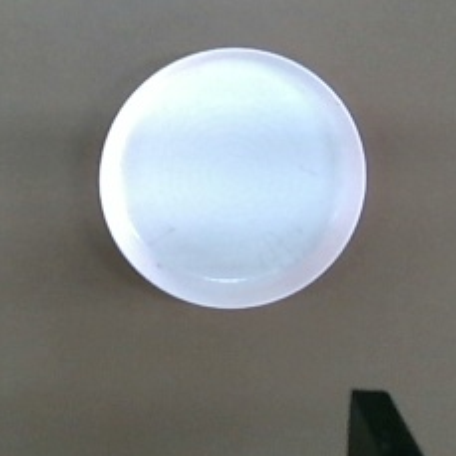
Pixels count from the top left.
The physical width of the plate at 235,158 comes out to 0.184m.
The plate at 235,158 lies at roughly 0.545m from the camera.
